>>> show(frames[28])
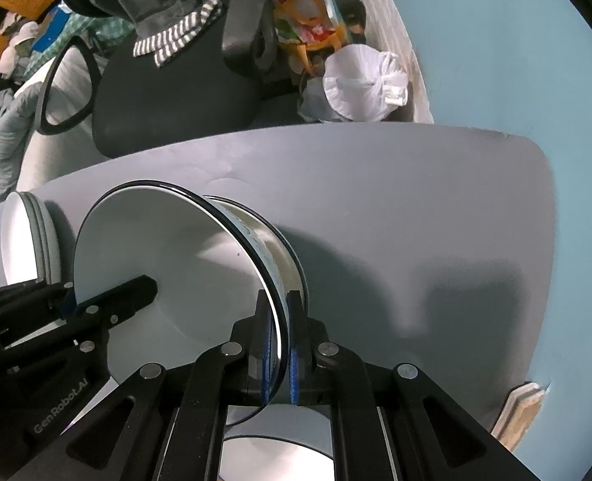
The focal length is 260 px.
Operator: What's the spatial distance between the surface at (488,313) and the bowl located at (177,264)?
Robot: 223 mm
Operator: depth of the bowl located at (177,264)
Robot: Estimated at 128 mm.
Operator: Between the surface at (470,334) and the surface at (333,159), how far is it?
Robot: The distance is about 172 mm.
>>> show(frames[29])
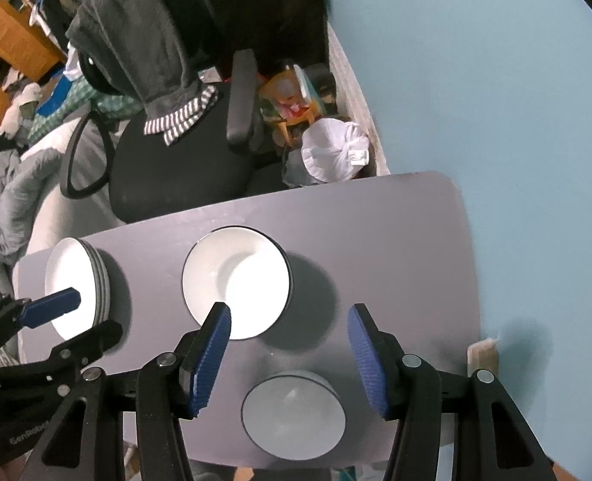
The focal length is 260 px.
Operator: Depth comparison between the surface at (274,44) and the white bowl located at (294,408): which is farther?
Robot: The surface at (274,44).
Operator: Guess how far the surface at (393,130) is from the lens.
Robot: 478 mm or so.
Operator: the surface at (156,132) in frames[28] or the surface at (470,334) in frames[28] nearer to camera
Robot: It looks like the surface at (470,334) in frames[28] is nearer.
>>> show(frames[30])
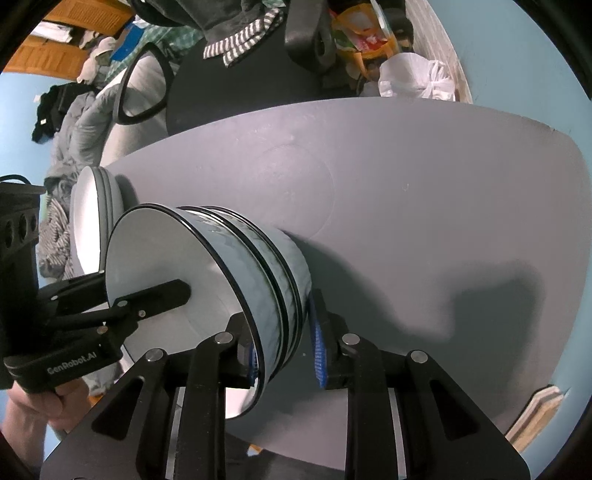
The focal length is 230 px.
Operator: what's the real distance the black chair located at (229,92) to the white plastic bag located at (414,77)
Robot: It's about 410 mm.
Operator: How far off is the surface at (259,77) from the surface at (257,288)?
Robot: Around 472 mm.
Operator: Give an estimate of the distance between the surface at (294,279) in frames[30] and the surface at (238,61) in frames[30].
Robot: Just about 543 mm.
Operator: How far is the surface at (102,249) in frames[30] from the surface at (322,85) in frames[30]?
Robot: ~442 mm
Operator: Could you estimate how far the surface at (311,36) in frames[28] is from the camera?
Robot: 502 mm or so.
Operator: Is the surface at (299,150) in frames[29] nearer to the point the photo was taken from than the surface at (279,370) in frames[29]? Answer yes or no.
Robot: no
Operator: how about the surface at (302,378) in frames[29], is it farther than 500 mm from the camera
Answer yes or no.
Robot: no
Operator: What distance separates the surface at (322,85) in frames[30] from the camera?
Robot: 354 mm or so.
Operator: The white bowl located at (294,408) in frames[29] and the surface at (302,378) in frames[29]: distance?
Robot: Just about 48 mm.
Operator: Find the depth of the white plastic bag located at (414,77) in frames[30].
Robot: That's 341 mm.
